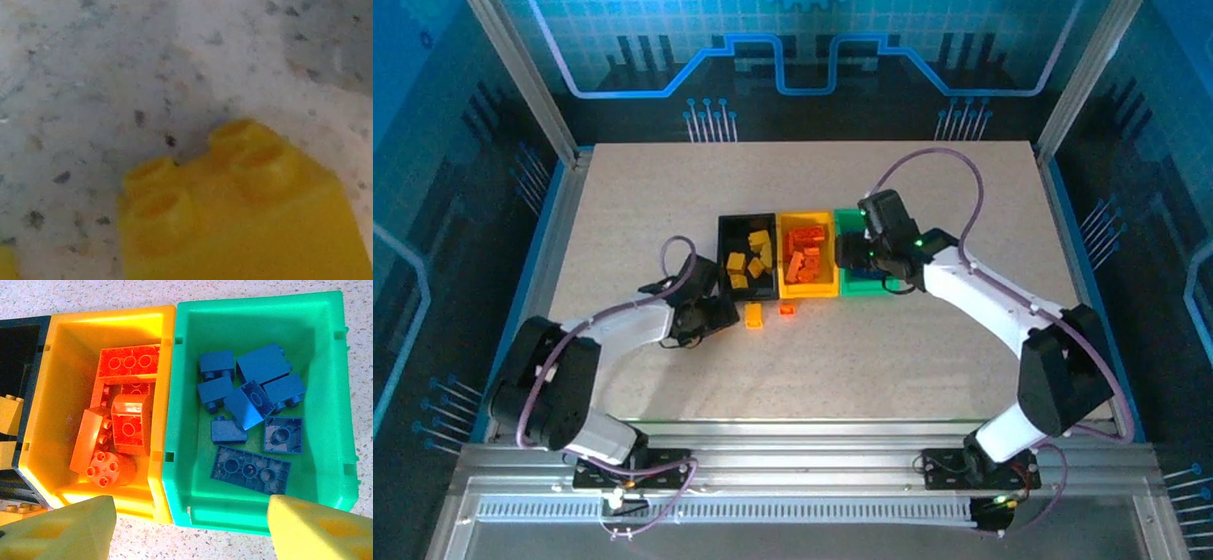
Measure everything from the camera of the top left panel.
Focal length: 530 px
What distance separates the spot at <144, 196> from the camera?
Looks like 87 mm.
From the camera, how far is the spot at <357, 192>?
That's 107 mm.
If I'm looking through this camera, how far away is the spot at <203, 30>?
Roughly 93 mm.
